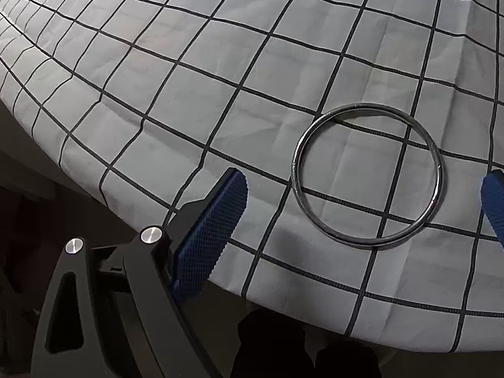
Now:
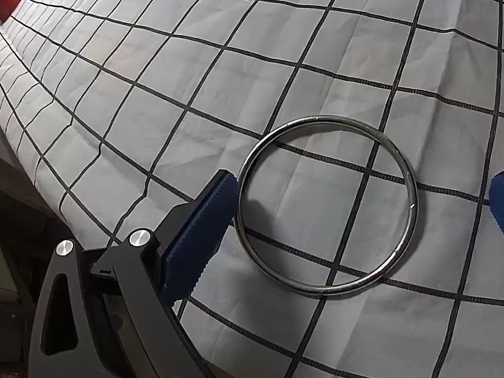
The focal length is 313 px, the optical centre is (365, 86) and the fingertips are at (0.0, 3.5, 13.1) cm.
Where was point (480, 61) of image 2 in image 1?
[484, 62]
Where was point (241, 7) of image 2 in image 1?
out of view
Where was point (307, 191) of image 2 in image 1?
[359, 156]
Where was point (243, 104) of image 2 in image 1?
[296, 85]
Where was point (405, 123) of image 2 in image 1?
[431, 105]
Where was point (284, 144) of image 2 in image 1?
[338, 120]
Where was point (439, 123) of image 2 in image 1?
[456, 106]
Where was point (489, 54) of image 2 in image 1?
[490, 57]
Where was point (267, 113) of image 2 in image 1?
[319, 94]
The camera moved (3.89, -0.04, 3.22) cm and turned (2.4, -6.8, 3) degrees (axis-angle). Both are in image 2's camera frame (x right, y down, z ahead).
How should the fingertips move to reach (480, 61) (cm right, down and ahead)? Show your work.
Match in image 1: (484, 62)
Lens distortion: small
Without the rotation = (484, 62) rotated by (-2.4, 6.8, -3) degrees = (527, 67)
Parallax in x = 527 - 480 = 47 px
Pixels from centre = 527 - 365 = 162 px
Depth = (focal length * move right - pixels from centre * move ahead) / parallax = (313 * 3.89 - 162 * 3.22) / 47 = (1217.57 - 521.64) / 47 = 695.93 / 47 = 14.8 cm
Right of the camera ~ 5.8 cm
Down from the camera ~ -1.2 cm
From the fingertips = (right, down, depth) - fingertips = (5.8, -1.2, 14.8) - (0.0, 3.5, 13.1) = (5.8, -4.7, 1.7) cm
Between the fingers? no
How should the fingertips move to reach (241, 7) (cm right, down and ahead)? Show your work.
Match in image 1: out of view, so can't triangulate
Depth by eye ~ 17.1 cm
Right of the camera ~ -7.3 cm
Down from the camera ~ -4.7 cm
From the fingertips = (right, down, depth) - fingertips = (-7.3, -4.7, 17.1) - (0.0, 3.5, 13.1) = (-7.3, -8.2, 4.0) cm
Between the fingers? no
